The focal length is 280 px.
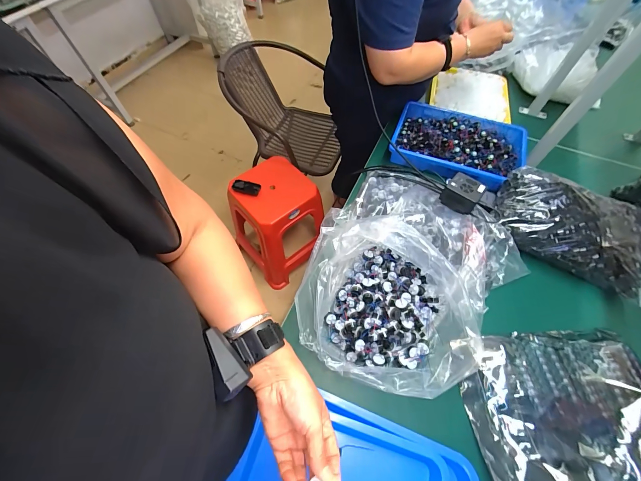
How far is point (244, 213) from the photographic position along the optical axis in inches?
43.81

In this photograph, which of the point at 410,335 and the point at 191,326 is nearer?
the point at 191,326

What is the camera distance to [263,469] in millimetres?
464

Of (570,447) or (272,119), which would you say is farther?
(272,119)

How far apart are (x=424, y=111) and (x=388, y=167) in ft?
0.98

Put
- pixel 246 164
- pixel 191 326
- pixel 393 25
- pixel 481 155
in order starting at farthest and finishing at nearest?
pixel 246 164, pixel 481 155, pixel 393 25, pixel 191 326

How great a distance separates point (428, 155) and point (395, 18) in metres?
0.35

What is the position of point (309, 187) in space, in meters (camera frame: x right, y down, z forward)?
(-0.045, -0.222, 1.156)

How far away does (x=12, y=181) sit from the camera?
14.1 centimetres

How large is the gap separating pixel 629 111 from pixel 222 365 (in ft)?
4.69

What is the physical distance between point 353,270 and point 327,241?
8.7 centimetres

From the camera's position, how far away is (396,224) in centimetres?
51.1

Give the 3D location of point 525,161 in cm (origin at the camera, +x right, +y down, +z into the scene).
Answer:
(60.1, -23.2, 80.9)

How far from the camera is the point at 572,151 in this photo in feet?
2.96

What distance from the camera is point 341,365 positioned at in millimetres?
506

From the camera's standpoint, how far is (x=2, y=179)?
5.41 inches

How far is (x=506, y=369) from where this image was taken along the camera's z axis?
513 millimetres

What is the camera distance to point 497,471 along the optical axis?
452mm

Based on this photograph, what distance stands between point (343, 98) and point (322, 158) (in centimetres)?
42.3

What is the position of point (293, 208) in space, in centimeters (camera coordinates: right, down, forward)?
(-10.5, -12.6, 108.6)

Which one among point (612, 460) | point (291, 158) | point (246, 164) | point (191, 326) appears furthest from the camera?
point (246, 164)

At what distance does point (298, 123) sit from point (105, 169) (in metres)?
1.48

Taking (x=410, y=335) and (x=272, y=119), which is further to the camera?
(x=272, y=119)
